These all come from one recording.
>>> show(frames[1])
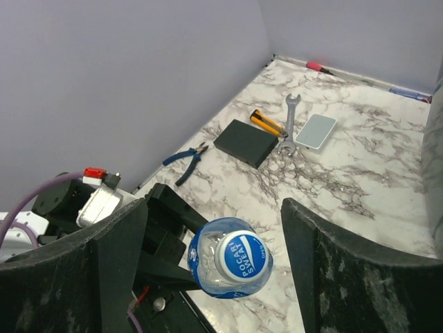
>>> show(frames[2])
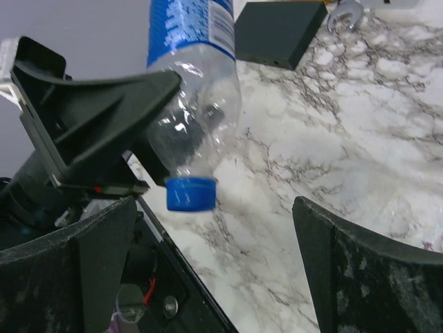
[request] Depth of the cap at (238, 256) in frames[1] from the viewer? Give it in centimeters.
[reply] 15.6
